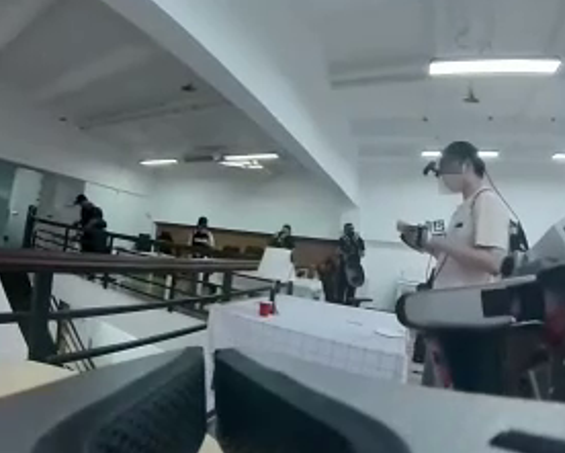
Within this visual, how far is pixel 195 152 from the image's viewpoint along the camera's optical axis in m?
6.602

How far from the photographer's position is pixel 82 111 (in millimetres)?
5491

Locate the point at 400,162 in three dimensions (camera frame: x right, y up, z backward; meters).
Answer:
(2.559, 1.328, -6.588)

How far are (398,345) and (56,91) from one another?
6589mm

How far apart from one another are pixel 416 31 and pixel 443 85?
3.800 ft

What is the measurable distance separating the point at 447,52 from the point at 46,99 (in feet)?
23.327

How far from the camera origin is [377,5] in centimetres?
288.8

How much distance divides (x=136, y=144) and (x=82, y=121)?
4.588ft

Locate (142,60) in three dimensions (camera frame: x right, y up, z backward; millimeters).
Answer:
(-2001, 2480, -3870)

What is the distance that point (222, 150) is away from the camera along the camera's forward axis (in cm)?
655.3

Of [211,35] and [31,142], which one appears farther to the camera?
[31,142]

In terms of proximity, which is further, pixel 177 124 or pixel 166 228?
pixel 166 228

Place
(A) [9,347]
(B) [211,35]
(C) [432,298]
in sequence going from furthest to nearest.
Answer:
1. (A) [9,347]
2. (B) [211,35]
3. (C) [432,298]

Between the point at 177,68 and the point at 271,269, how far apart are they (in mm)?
3843

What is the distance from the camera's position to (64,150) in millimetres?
5655

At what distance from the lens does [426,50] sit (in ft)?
11.810

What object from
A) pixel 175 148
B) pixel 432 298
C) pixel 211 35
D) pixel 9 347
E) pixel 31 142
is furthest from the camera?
pixel 175 148

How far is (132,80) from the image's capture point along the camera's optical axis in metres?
4.425

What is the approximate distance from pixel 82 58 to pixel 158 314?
4.024 meters

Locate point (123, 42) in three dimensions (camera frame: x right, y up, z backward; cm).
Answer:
(-208.5, 254.8, -342.2)

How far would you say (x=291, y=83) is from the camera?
2883mm

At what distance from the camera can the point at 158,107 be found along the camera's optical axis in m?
5.246

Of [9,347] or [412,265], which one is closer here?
[9,347]
